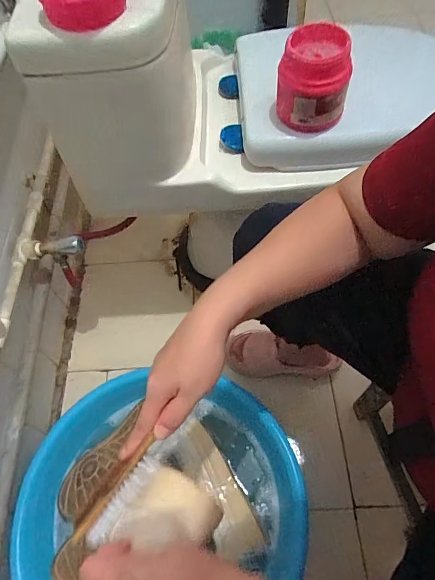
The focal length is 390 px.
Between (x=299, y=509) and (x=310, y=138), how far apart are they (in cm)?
58.4

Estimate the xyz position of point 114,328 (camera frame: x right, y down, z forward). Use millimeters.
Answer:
(-253, 95, 948)

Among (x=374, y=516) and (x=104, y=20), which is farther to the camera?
(x=374, y=516)

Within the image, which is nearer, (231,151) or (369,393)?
(231,151)

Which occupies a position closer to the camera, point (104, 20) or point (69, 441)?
point (104, 20)

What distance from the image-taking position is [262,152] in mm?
593

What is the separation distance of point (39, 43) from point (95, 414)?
0.592m

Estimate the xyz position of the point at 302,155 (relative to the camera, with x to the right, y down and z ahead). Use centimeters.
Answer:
(13.4, -21.1, 60.3)

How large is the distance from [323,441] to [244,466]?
0.673ft

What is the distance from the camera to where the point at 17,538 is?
0.614 m

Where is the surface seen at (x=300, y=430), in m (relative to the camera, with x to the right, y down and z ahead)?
(0.175, 0.299, 0.818)

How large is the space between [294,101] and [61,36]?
0.303 meters

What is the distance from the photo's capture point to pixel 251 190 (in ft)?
2.045

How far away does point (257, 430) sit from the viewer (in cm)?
69.1

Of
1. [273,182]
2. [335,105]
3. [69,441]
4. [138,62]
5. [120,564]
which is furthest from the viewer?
[69,441]

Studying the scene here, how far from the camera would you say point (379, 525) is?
0.709 metres

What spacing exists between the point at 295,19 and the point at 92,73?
866 mm

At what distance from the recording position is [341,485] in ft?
2.500

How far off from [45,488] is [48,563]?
0.111 meters

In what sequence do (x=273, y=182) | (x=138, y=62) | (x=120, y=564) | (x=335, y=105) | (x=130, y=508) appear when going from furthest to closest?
(x=273, y=182)
(x=335, y=105)
(x=138, y=62)
(x=130, y=508)
(x=120, y=564)

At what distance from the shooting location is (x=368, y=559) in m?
0.672

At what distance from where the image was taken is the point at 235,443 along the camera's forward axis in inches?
28.48

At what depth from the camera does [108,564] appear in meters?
0.279
